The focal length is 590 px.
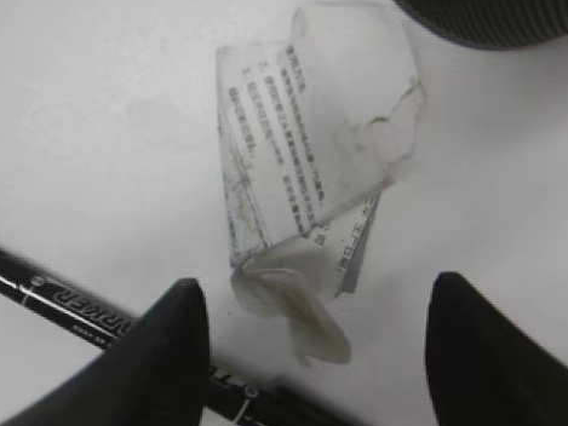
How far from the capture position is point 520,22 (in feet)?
0.41

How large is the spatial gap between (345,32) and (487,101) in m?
0.04

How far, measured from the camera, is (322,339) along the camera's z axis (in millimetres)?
167

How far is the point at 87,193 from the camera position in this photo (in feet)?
0.53

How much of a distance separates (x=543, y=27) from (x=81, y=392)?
0.11 metres

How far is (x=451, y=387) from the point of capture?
10.4cm

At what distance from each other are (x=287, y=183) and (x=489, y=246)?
62mm

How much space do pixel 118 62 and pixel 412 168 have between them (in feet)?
0.27

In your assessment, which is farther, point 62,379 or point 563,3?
point 62,379

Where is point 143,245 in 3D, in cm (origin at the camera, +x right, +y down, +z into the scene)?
(-3.8, 0.9, 16.4)

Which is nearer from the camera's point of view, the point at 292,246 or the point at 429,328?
the point at 429,328

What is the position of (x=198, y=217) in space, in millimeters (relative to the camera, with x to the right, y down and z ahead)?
(-23, 1, 163)

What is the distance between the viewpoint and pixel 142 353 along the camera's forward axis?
91 millimetres

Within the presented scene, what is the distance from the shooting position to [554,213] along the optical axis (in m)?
0.16

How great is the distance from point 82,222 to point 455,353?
10.6 centimetres

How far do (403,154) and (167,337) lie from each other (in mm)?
63

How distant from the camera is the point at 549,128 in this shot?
0.517 feet

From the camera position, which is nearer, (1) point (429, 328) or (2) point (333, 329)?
(1) point (429, 328)

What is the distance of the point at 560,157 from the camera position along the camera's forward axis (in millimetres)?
159

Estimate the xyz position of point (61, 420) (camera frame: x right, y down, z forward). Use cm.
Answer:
(-2.7, 2.5, 7.5)

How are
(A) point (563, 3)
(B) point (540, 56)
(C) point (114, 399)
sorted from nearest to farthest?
(C) point (114, 399) → (A) point (563, 3) → (B) point (540, 56)

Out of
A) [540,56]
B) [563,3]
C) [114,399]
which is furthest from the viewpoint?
[540,56]

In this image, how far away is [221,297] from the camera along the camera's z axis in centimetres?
16.6
